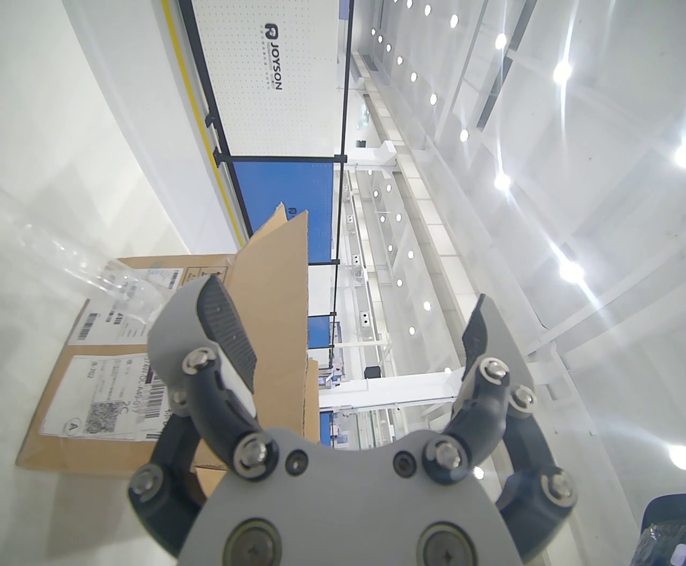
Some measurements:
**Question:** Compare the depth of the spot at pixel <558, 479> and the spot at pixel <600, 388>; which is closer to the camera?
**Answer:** The spot at pixel <558, 479> is the nearer one.

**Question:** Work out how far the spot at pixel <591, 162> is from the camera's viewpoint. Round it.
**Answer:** About 311 centimetres.

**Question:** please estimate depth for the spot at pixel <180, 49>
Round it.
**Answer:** Around 158 centimetres.

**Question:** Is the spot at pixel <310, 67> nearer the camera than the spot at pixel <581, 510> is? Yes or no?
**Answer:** Yes

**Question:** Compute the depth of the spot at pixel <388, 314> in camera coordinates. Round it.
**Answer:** The depth is 706 centimetres.

